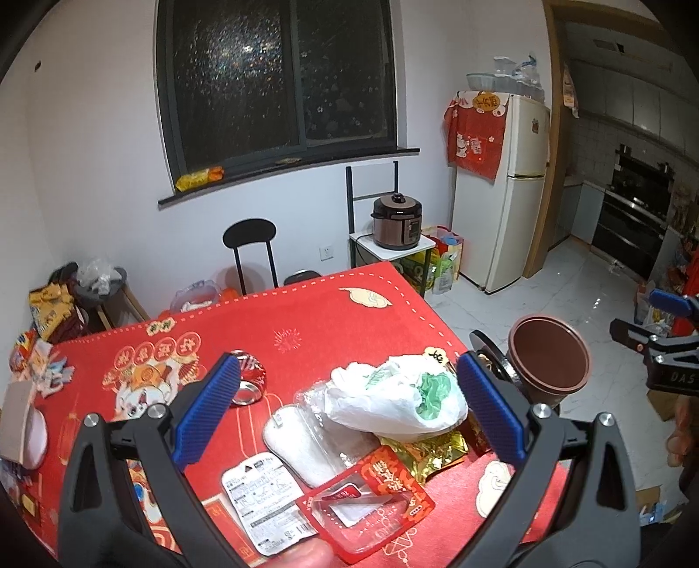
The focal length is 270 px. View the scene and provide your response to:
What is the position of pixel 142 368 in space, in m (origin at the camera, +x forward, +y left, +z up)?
(0.488, 0.508, -0.217)

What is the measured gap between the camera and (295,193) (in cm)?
140.8

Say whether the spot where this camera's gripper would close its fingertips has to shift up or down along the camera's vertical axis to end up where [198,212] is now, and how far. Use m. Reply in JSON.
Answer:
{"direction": "up", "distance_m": 0.382}

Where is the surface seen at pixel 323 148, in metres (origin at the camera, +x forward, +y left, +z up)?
(1.478, 0.154, 0.796)

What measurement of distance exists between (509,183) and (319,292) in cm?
133.2

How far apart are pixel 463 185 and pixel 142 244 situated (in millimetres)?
2010

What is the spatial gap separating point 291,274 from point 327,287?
99.6cm

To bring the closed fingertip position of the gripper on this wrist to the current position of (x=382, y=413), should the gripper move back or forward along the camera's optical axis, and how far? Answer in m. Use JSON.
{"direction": "forward", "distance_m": 0.123}

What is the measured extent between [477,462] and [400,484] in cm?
14.9

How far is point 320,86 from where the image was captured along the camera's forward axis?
1270mm

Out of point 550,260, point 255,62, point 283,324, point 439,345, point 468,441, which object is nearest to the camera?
point 468,441

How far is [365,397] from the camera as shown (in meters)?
0.264

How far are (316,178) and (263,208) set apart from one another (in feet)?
1.121

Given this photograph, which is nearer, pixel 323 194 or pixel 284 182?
pixel 284 182

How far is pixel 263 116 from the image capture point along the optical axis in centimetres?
120.8

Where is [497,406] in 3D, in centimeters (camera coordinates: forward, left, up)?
(7.5, -5.1, -4.4)

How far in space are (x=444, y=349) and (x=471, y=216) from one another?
1459 mm

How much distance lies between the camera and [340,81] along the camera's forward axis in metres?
1.303

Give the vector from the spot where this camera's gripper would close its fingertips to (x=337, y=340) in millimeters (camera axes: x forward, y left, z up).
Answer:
(436, 26, -94)

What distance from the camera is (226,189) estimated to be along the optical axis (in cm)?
121.1

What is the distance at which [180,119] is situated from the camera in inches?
38.90

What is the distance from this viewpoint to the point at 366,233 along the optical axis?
1683mm

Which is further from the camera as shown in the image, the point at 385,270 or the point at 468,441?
the point at 385,270

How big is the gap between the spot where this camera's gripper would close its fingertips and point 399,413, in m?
0.166

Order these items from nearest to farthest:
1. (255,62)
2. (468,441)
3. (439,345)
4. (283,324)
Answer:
1. (468,441)
2. (439,345)
3. (283,324)
4. (255,62)

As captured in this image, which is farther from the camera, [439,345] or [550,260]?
[550,260]

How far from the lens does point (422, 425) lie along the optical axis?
0.251 metres
